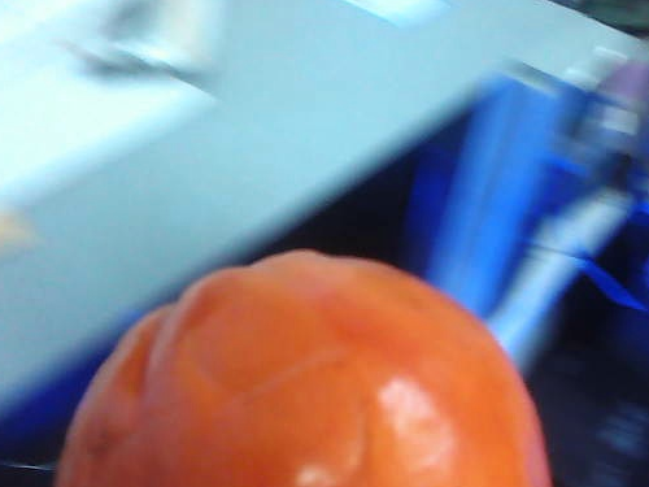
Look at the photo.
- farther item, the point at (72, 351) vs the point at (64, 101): The point at (64, 101)
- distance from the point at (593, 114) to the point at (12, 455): 0.307 metres
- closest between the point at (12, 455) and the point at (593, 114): The point at (12, 455)
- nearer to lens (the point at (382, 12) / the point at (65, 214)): The point at (65, 214)
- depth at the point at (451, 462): 0.068 metres
